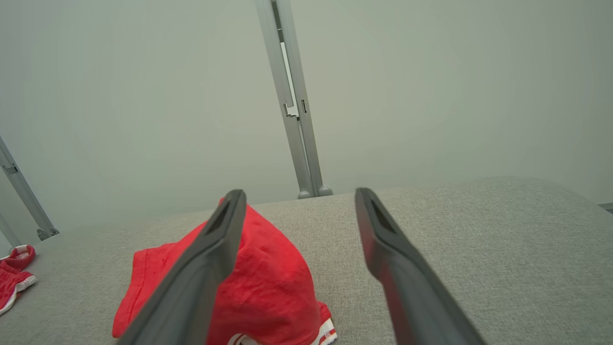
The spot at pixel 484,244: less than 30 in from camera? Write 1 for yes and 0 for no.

1

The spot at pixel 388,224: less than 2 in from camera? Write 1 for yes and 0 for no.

0

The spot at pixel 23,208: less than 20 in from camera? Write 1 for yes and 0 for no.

0

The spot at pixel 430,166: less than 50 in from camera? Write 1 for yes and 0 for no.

1

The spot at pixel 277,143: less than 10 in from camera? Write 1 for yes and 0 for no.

0

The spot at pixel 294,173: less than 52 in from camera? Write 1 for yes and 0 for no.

1

